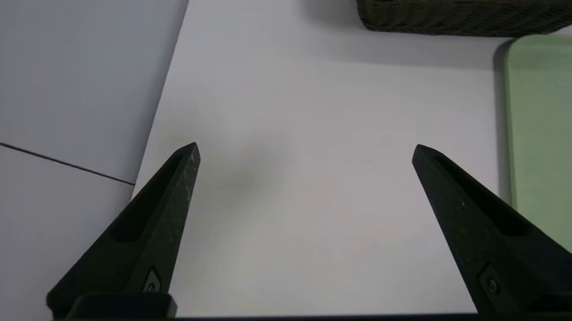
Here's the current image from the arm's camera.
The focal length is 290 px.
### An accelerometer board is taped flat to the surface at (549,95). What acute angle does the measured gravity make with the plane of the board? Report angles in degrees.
~89°.

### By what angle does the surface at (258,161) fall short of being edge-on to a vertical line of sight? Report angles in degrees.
~90°.

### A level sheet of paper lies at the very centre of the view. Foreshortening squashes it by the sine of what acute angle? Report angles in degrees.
~72°.

